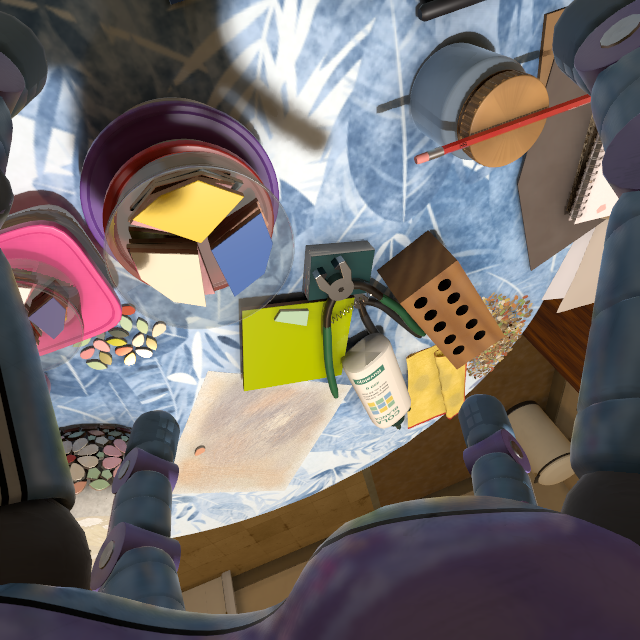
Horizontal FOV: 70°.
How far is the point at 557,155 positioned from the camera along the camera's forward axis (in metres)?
0.53

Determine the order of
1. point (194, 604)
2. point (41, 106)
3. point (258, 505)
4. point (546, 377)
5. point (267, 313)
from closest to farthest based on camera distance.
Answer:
1. point (41, 106)
2. point (267, 313)
3. point (258, 505)
4. point (546, 377)
5. point (194, 604)

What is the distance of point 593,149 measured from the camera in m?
0.52

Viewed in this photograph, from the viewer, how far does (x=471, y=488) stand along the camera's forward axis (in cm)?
283.7

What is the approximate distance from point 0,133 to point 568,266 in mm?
723

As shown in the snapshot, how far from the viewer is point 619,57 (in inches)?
3.66

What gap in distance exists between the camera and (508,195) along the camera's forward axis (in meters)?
0.55

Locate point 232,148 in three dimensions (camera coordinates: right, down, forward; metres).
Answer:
(-0.071, -0.138, 0.367)

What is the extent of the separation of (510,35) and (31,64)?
456 mm

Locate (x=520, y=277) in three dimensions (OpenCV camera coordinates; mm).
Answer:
(288, -61, 655)

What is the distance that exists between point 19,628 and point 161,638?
0.54 inches

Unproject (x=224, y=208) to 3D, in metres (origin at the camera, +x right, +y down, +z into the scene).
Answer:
(-0.066, -0.077, 0.314)

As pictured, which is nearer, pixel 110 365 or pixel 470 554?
pixel 470 554

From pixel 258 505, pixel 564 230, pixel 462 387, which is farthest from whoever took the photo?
pixel 258 505

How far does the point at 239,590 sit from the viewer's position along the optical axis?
2717 millimetres

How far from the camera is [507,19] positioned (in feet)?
1.38

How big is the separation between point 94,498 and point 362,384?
345 millimetres

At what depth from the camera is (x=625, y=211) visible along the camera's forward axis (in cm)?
7.2

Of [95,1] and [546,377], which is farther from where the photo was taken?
[546,377]

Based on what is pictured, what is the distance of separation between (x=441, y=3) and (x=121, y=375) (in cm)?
50.5

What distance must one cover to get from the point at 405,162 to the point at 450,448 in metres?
2.35

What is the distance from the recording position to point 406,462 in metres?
2.51

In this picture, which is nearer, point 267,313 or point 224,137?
point 224,137
